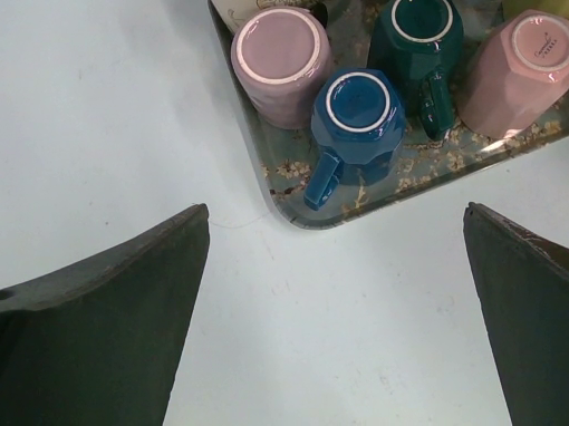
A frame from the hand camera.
Would the horizontal pixel coordinate of the centre be smaller than that of the pink mug near (527, 64)?

yes

If the robot kept only the left half of the image, would the pink mug near (527, 64) still be visible?

no

